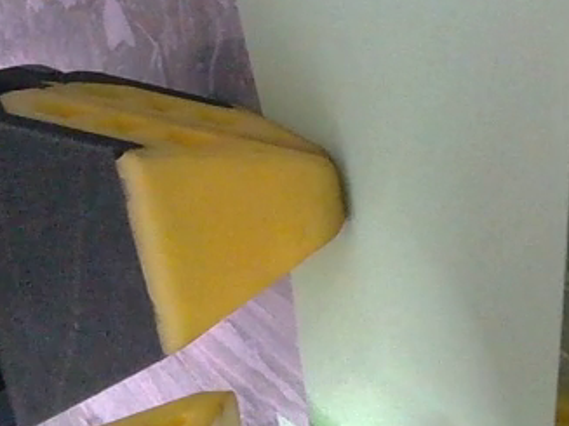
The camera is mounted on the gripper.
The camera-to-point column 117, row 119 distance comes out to 0.124 m.
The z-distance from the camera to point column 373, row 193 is 0.122 m.
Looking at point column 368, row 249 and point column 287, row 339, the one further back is point column 287, row 339.
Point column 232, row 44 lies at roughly 0.152 m from the camera.
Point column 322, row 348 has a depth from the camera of 0.155 m.
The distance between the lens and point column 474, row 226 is 0.100 m.
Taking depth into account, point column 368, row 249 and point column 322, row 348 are 0.036 m apart.
